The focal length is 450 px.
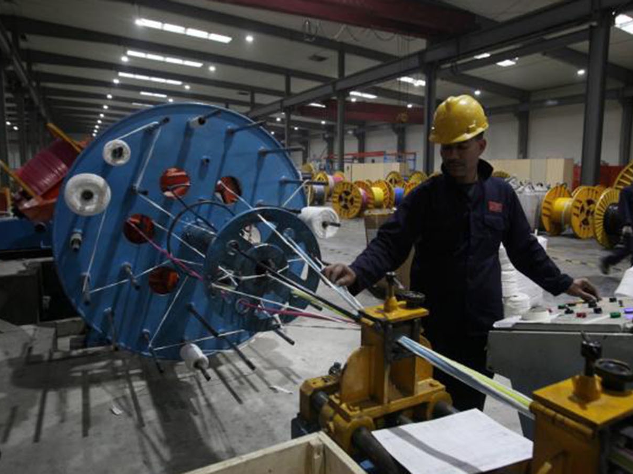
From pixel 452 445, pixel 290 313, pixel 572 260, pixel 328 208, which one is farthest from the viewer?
pixel 572 260

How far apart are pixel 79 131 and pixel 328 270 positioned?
1204 inches

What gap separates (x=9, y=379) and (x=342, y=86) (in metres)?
10.6

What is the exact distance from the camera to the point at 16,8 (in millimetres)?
9055

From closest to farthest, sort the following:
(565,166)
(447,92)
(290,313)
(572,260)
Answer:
1. (290,313)
2. (572,260)
3. (565,166)
4. (447,92)

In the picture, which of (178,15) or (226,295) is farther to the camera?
(178,15)

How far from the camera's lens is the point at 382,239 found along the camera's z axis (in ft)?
5.55

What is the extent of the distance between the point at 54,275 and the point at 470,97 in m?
4.06

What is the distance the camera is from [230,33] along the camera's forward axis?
10.3m

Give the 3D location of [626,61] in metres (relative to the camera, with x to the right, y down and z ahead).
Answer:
(8.21, -4.66, 12.08)

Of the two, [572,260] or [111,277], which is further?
[572,260]

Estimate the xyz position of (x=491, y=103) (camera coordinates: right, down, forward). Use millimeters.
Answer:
(6716, -5127, 17420)

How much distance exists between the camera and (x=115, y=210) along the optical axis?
2182 millimetres

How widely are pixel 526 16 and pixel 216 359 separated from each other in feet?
24.0

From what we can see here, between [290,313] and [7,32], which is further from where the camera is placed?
[7,32]

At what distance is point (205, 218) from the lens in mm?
2391

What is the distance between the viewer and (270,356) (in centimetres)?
290

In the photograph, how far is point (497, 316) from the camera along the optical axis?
1689 millimetres

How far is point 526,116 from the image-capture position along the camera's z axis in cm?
1634

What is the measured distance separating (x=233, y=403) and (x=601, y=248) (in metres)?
7.36

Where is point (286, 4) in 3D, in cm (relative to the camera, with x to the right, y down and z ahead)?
(-51, -392, 759)

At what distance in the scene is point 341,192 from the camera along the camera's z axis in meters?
11.6

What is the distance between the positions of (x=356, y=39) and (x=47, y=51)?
833 centimetres
